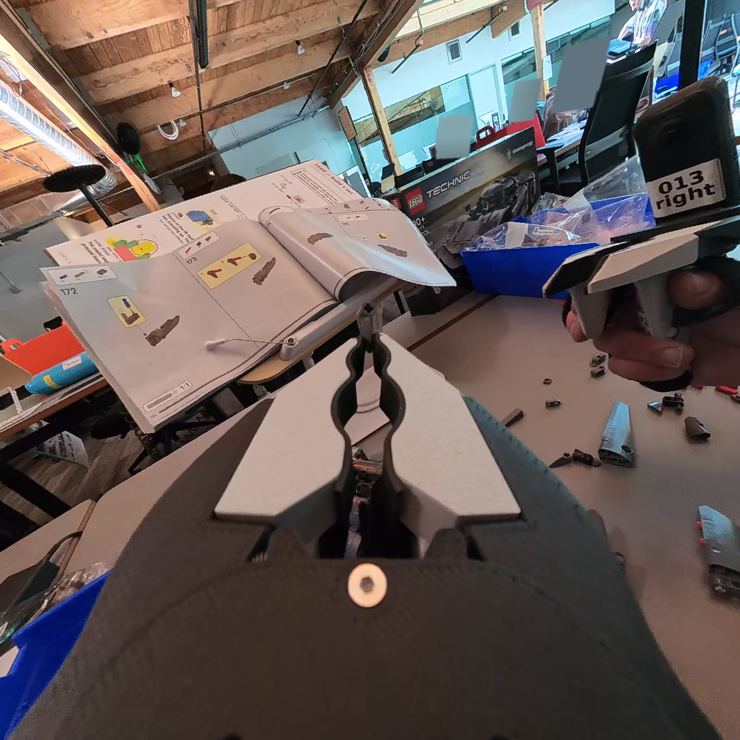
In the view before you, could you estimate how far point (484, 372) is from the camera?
0.472m

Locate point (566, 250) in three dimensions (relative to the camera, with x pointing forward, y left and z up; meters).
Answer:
(0.487, -0.308, 0.188)

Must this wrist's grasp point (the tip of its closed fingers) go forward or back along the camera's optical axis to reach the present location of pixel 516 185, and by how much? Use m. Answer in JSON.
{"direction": "forward", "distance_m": 0.555}

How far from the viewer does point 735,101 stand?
2.459 meters

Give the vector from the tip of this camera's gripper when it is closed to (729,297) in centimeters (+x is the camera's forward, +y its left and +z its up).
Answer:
(2.7, -20.6, 2.6)

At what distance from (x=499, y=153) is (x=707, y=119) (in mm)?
558

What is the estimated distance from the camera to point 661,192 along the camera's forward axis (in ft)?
0.774

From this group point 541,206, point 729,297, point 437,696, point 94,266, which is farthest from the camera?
point 541,206

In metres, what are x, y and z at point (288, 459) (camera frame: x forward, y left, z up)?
(0.075, 0.020, -0.022)

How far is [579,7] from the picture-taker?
15.544ft

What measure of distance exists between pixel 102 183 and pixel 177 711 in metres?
7.016

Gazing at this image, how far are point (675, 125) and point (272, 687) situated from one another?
34.4cm

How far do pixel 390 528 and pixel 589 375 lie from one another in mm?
308

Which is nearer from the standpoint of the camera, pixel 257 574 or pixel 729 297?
pixel 257 574

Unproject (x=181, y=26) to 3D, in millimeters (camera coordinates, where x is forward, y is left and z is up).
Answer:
(3789, 2302, 4188)

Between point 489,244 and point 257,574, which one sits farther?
point 489,244

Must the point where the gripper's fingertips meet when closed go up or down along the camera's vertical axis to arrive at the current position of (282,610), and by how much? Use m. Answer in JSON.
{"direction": "down", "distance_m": 0.051}

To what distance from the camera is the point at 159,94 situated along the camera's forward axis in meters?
4.803

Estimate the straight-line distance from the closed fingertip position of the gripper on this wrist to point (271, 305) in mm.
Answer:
269

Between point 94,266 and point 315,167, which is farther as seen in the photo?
point 315,167

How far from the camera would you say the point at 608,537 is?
9.61 inches

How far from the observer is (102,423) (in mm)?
1846

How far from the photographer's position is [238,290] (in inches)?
15.30

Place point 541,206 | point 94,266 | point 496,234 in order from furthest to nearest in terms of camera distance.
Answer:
point 541,206, point 496,234, point 94,266

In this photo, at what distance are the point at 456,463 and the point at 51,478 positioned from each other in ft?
13.538

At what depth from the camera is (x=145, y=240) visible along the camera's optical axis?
414mm

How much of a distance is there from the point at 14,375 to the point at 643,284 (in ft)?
7.321
